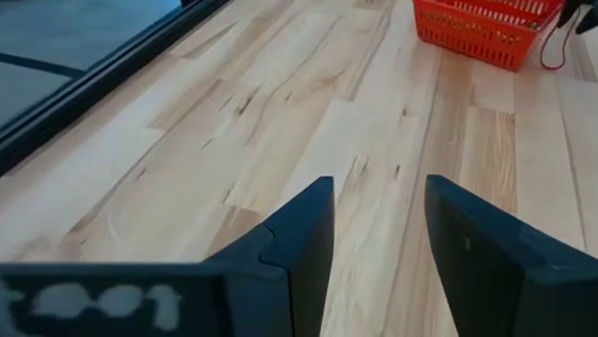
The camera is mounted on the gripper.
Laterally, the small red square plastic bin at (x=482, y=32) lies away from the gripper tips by 5.2 inches to the right.
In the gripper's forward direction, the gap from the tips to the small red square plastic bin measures 12.9 inches.
